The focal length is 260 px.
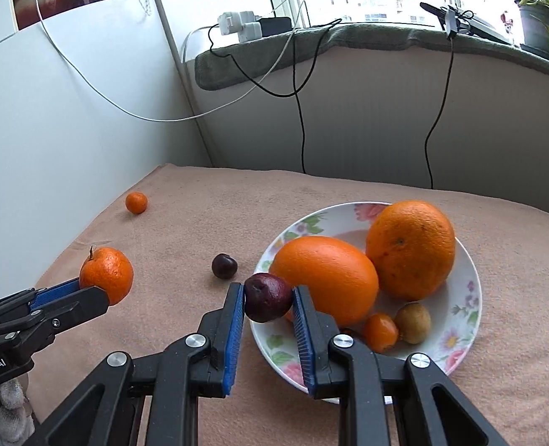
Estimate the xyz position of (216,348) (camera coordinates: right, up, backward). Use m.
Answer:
(-0.018, -0.040, -0.074)

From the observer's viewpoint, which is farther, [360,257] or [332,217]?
[332,217]

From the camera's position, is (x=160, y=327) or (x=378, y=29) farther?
(x=378, y=29)

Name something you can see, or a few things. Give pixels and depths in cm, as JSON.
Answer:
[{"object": "dark red cherry", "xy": [267, 297], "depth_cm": 11.2}, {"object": "small mandarin", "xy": [137, 203], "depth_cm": 36.8}, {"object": "plate", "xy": [469, 297], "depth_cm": 14.3}]

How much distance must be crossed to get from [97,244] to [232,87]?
1.251ft

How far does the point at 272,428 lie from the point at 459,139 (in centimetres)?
44.5

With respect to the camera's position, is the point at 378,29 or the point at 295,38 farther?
the point at 295,38

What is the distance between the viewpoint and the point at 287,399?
0.481ft

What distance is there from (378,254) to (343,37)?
33.2 cm

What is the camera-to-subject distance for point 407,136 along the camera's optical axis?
1.199 ft

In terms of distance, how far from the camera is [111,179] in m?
0.401

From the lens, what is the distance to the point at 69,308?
105mm

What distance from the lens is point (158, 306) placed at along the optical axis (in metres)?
0.231

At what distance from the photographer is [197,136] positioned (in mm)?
579

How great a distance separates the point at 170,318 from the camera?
8.61 inches

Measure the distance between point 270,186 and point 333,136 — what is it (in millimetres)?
174

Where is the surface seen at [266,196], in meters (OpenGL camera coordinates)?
(-0.010, 0.034, -0.328)

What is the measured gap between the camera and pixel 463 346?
0.386 ft
